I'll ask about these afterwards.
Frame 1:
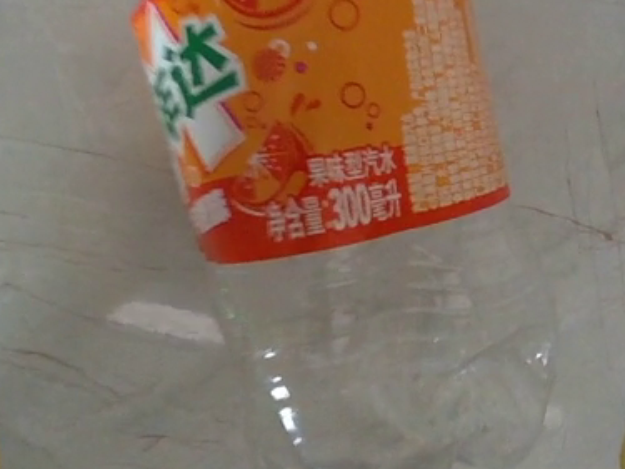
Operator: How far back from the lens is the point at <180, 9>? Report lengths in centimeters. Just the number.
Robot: 8.9
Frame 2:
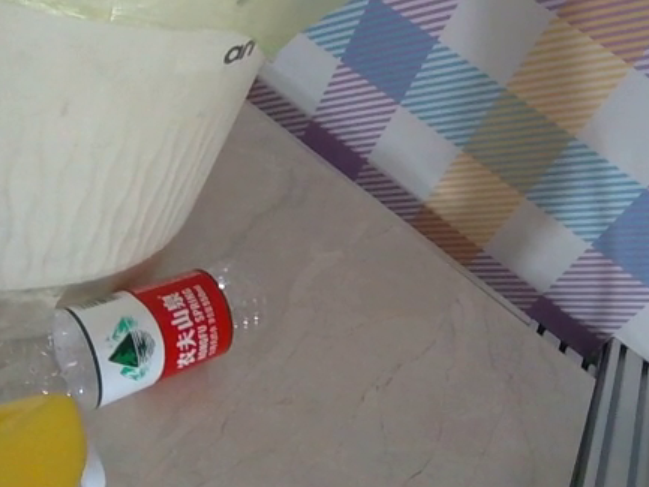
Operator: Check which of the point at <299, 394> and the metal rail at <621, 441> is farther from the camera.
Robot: metal rail at <621, 441>
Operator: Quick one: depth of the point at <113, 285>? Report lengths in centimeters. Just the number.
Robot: 39.8
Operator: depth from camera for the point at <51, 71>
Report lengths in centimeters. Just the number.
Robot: 24.2
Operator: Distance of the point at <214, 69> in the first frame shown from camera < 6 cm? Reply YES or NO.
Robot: NO
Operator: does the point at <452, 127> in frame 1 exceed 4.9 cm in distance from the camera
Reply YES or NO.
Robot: YES
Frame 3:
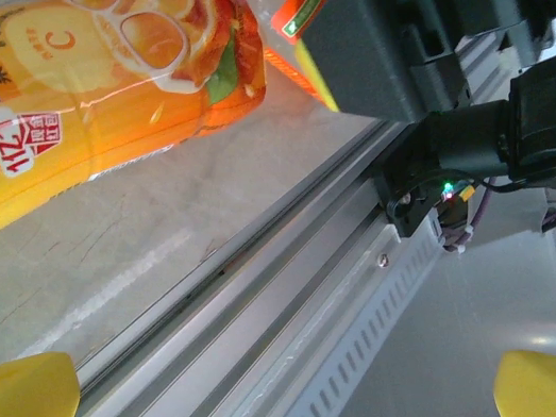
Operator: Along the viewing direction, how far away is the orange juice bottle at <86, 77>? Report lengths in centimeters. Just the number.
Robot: 11.7
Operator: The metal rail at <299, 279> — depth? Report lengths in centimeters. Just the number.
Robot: 25.8
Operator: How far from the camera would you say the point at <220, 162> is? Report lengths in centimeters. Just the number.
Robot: 22.1
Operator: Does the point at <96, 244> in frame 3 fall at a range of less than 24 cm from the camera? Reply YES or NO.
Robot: YES
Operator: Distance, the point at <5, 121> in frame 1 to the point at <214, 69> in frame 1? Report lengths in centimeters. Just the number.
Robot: 7.0
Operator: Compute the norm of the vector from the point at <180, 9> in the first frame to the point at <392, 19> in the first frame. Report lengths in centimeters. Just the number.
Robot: 2.9
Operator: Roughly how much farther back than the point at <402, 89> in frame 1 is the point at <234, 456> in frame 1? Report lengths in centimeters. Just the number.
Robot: 7.5
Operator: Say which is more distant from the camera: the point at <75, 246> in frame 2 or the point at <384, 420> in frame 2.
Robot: point at <384, 420> in frame 2
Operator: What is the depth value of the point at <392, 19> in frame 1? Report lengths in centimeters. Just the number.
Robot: 8.6
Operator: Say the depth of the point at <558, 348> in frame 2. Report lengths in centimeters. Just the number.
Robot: 63.1
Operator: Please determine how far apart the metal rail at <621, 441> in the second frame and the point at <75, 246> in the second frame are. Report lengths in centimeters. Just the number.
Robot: 50.5
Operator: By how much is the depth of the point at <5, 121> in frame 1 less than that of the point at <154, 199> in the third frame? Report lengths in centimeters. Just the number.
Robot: 5.9
